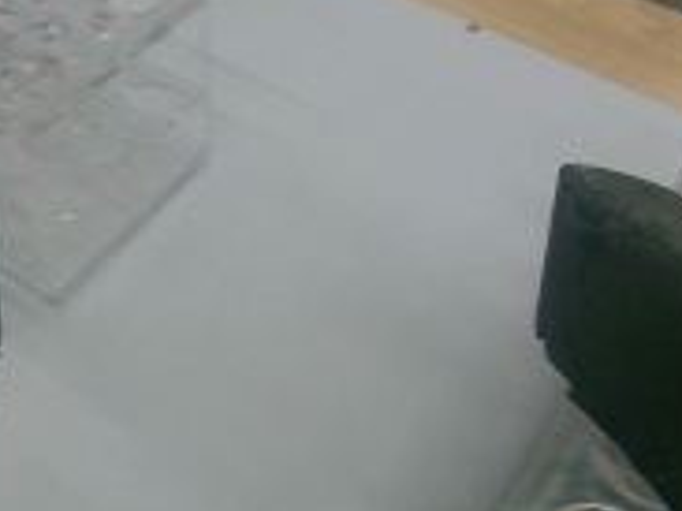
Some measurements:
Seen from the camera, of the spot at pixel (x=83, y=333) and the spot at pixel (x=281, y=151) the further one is the spot at pixel (x=281, y=151).
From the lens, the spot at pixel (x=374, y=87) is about 0.33 m away.
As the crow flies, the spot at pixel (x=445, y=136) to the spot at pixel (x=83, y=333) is 0.15 m.
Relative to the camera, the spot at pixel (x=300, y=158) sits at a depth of 0.30 m.
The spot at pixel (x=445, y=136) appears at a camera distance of 0.31 m.
